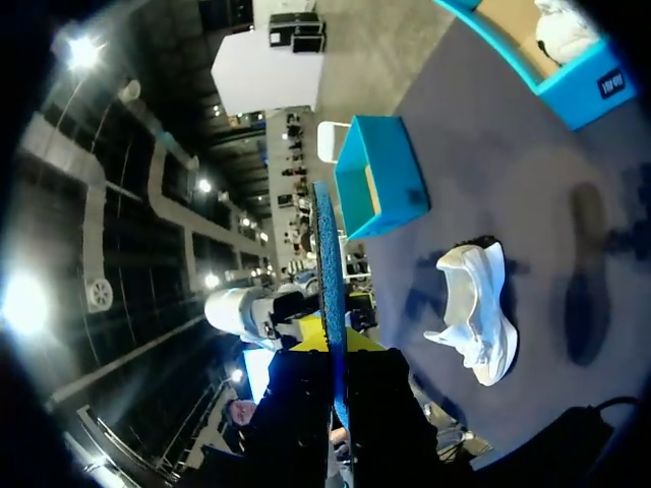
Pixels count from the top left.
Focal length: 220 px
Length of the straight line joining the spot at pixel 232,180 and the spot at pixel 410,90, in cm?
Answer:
804.2 cm.
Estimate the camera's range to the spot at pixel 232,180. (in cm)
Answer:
696.4 cm.
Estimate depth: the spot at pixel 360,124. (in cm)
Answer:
50.2 cm.
